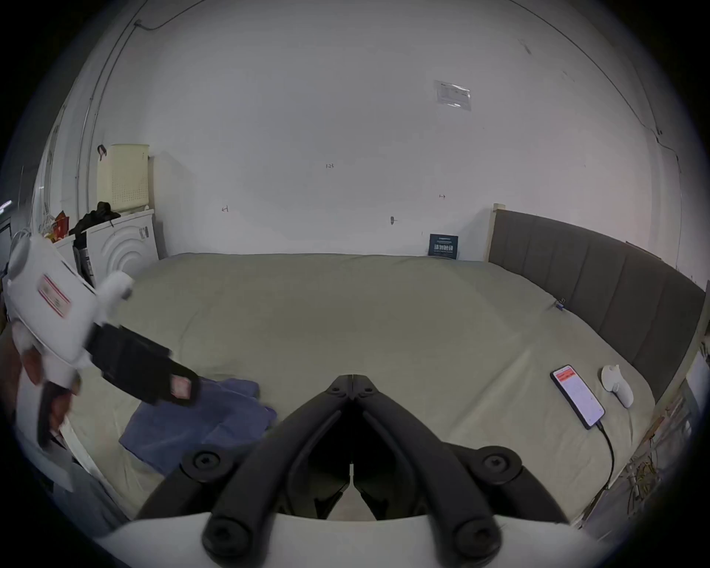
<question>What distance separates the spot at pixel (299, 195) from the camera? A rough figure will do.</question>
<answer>103 cm</answer>
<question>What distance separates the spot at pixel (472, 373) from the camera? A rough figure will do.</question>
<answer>33 cm</answer>
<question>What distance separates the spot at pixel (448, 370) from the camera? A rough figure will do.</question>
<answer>34 cm</answer>
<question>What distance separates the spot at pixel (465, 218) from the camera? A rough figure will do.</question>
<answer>105 cm</answer>
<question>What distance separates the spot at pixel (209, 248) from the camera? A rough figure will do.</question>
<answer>114 cm</answer>
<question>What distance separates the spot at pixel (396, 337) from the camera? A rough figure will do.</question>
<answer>43 cm</answer>
